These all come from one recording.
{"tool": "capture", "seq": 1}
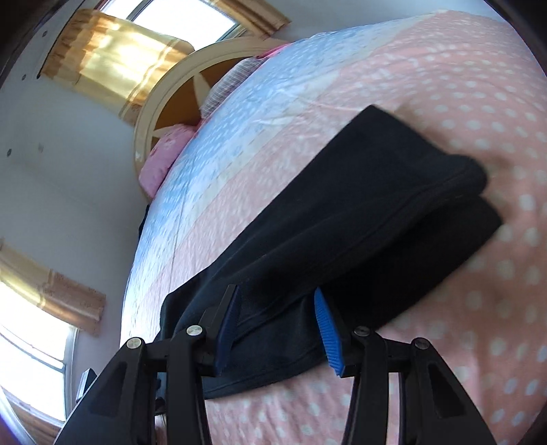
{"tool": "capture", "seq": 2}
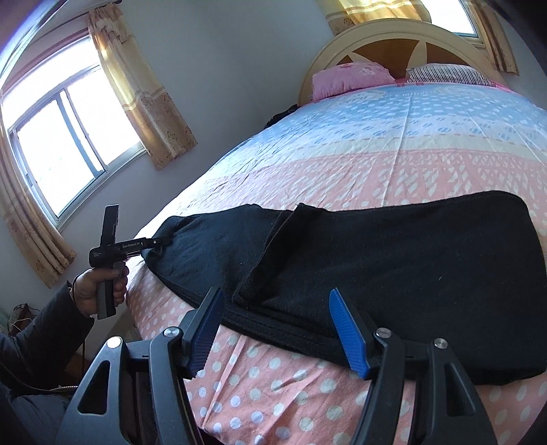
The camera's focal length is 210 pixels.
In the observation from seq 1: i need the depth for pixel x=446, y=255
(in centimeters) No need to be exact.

8 centimetres

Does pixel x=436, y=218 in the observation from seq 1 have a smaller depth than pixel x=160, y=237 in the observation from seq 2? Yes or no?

yes

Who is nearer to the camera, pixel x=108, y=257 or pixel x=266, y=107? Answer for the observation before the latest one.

pixel x=266, y=107

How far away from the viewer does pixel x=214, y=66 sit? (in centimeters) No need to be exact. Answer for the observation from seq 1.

119 centimetres

